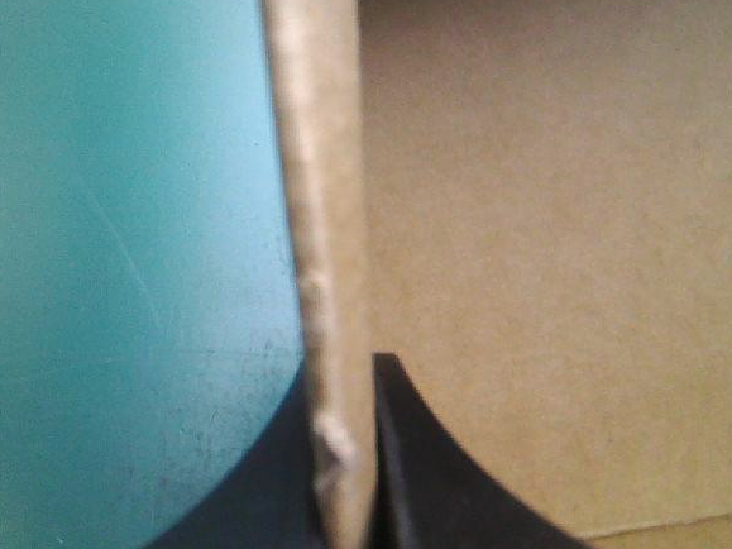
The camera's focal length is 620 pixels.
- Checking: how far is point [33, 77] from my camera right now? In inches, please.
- Depth: 16.3 inches.
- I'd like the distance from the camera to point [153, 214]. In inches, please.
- Depth: 15.5 inches.
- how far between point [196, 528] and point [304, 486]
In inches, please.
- Approximately 0.5 inches.
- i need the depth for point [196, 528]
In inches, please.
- About 2.6 inches.
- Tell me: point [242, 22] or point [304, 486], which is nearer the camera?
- Should be point [304, 486].
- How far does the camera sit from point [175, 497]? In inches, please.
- Roughly 13.3 inches.
